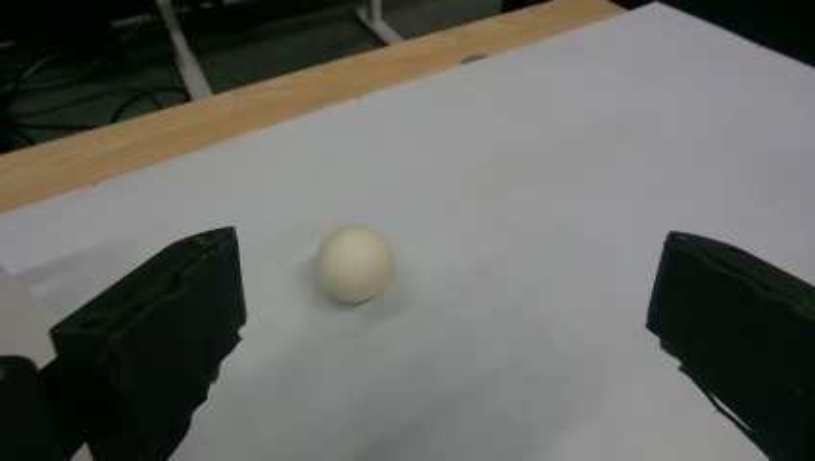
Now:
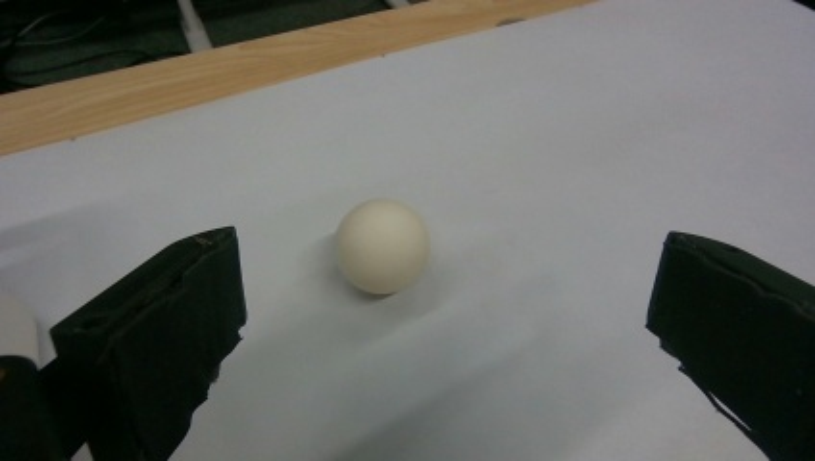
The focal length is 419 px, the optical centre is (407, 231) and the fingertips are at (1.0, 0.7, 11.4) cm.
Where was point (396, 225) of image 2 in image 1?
[366, 244]
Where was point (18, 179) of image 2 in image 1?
[50, 221]
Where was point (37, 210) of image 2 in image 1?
[67, 247]
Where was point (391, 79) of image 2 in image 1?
[365, 118]
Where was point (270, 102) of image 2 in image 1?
[261, 144]
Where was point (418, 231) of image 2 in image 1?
[384, 248]
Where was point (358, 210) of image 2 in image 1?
[334, 234]
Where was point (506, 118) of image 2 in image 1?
[467, 147]
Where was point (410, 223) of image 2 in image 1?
[377, 243]
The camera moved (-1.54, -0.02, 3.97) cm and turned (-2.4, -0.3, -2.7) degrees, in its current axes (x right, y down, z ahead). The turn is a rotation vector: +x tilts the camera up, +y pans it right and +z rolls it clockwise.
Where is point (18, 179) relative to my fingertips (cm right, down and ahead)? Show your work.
In image 1: (50, 221)
Lens distortion: small
Corrected for the turn = (50, 221) rotated by (2.4, 0.3, 2.7) degrees = (54, 187)
Shift in x = 54 − 18 = 36 px
Pixels from centre = 54 − 407 = -353 px
Depth = (focal length × move right − pixels from centre × move ahead) ÷ shift = (419 × (-1.54) − (-353) × 3.97) ÷ 36 = (-645.26 − (-1401.41)) ÷ 36 = 756.15 ÷ 36 = 21.0 cm
Right of the camera ≈ -19.7 cm
Down from the camera ≈ -2.6 cm
From the fingertips = (right, down, depth) − fingertips = (-19.7, -2.6, 21.0) − (1.0, 0.7, 11.4) = (-20.7, -3.3, 9.6) cm
Between the fingers? no
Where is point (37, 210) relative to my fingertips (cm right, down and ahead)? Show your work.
In image 1: (67, 247)
Lens distortion: small
Corrected for the turn = (67, 247) rotated by (2.4, 0.3, 2.7) degrees = (71, 214)
Shift in x = 71 − 37 = 34 px
Pixels from centre = 71 − 407 = -336 px
Depth = (focal length × move right − pixels from centre × move ahead) ÷ shift = (419 × (-1.54) − (-336) × 3.97) ÷ 34 = (-645.26 − (-1333.92)) ÷ 34 = 688.66 ÷ 34 = 20.3 cm
Right of the camera ≈ -18.2 cm
Down from the camera ≈ -1.0 cm
From the fingertips = (right, down, depth) − fingertips = (-18.2, -1.0, 20.3) − (1.0, 0.7, 11.4) = (-19.2, -1.7, 8.9) cm
Between the fingers? no
